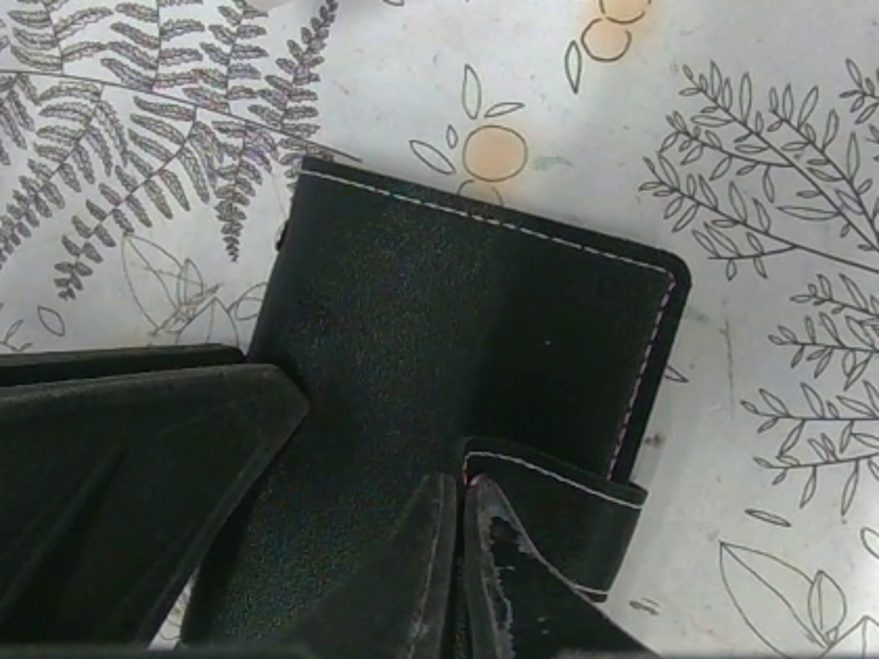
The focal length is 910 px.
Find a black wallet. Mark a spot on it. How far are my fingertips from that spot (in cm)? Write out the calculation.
Where the fingertips would meet: pixel (462, 502), depth ≈ 14.9 cm
Black wallet: pixel (467, 323), depth ≈ 16.4 cm
Forward = object depth - fingertip depth = 16.4 - 14.9 = 1.5 cm
Right of the fingertips ≈ 0.1 cm
Down from the fingertips ≈ -3.1 cm
Total distance = sqrt(forward^2 + right^2 + down^2) = sqrt(1.5^2 + 0.1^2 + (-3.1)^2) = 3.4 cm
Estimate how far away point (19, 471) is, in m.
0.136
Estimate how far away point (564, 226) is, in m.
0.161
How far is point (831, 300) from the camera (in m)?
0.157
